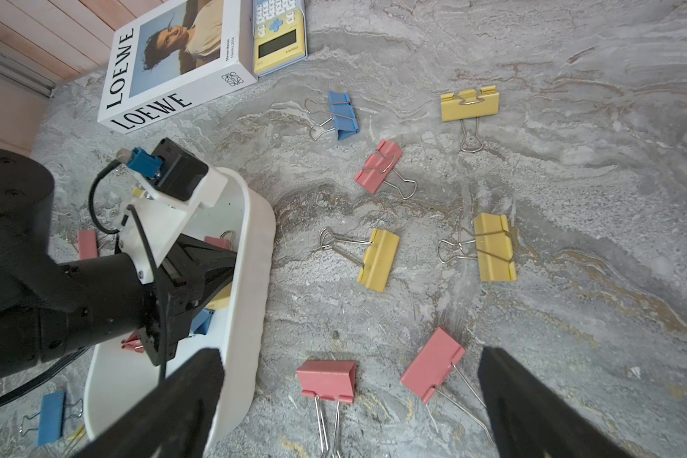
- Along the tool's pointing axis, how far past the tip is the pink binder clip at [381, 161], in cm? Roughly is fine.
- Looks like 20cm.
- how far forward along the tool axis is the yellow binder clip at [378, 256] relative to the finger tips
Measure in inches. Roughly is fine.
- Estimated 6in.
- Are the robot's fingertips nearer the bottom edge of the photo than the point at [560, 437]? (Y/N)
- N.
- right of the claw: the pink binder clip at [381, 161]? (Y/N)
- Y
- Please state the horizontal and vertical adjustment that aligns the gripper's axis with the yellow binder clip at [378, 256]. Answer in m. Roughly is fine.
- Go 0.02m right and 0.07m down.
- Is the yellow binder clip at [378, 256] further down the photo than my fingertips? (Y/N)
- N.
